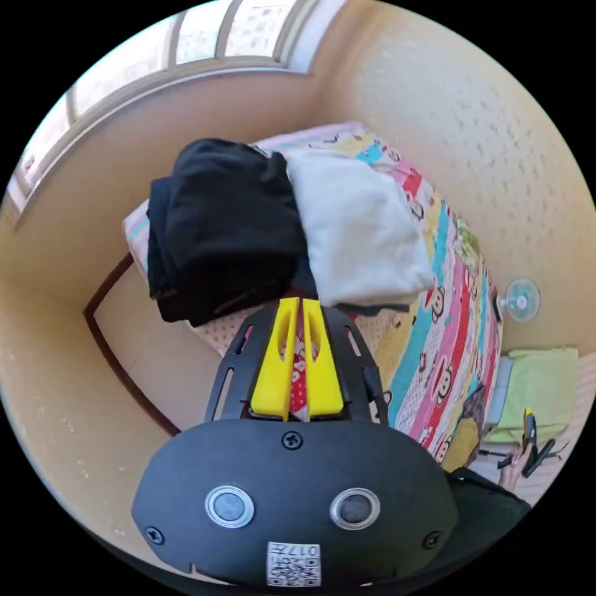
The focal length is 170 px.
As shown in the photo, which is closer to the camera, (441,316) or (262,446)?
(262,446)

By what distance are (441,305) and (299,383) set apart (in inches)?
26.85

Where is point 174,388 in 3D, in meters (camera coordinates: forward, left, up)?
(0.722, 0.673, -0.449)

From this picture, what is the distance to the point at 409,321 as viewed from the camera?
51.0 centimetres

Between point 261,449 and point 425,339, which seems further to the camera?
point 425,339

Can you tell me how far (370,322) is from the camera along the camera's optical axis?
451mm

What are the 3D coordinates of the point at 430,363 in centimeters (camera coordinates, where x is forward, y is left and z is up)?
(51.3, -47.7, -21.8)

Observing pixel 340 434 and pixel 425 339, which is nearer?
pixel 340 434

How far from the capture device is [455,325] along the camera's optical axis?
0.619m

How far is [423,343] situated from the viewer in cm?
51.7

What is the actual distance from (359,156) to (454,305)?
85.0cm

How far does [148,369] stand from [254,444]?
107.0 centimetres

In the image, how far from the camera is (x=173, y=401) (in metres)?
0.703

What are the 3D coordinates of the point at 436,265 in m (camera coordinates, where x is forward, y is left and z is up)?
(0.641, -0.621, 0.175)

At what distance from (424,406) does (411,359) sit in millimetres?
207

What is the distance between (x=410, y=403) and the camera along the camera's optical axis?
1.469 ft

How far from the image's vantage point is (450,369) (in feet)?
1.804

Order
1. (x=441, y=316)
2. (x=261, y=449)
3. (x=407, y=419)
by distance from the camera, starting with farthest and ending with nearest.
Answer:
(x=441, y=316), (x=407, y=419), (x=261, y=449)

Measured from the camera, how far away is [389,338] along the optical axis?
467mm

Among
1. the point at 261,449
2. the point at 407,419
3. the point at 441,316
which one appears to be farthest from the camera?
the point at 441,316

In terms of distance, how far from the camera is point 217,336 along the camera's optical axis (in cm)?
31.1

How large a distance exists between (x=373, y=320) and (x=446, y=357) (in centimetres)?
44.9

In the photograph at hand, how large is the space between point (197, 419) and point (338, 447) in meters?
1.076
